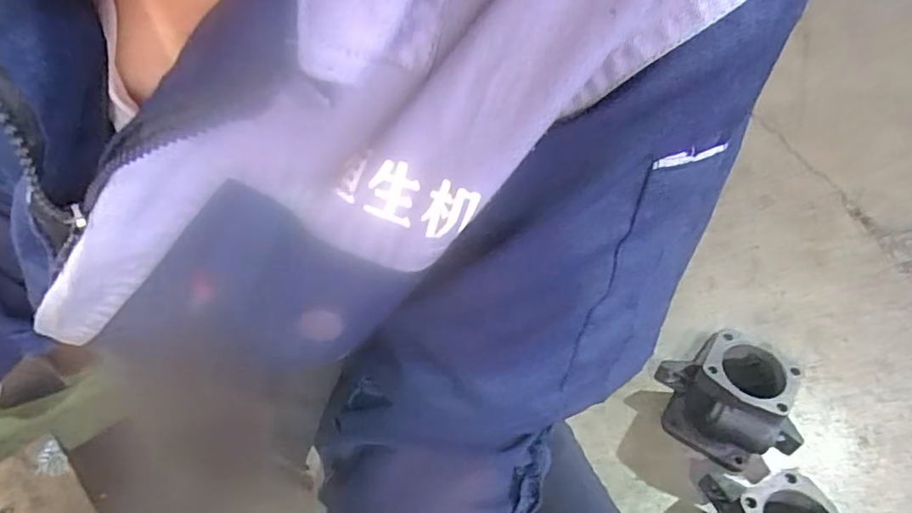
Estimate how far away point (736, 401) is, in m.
0.690
